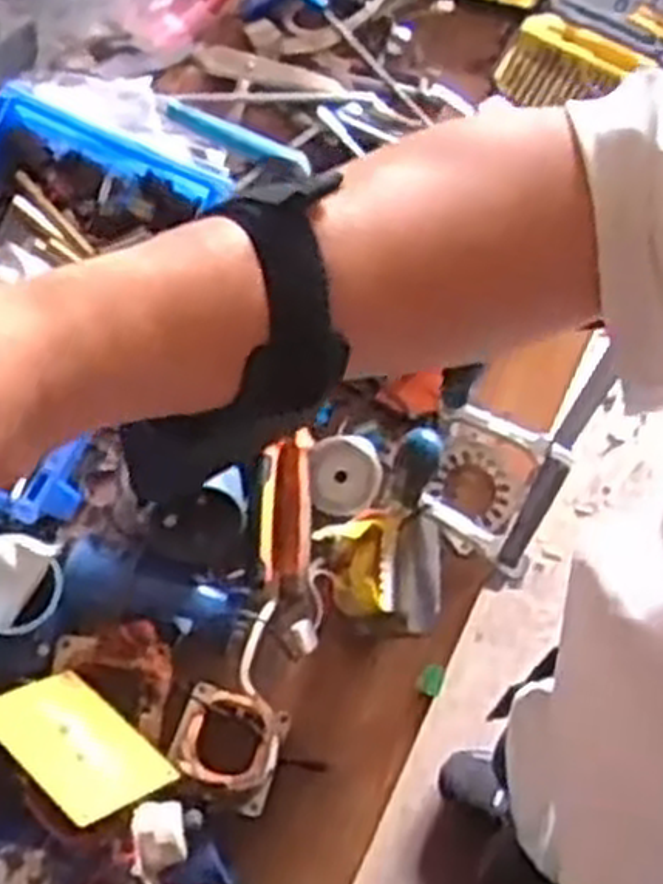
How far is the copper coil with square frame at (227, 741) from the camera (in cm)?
79.2
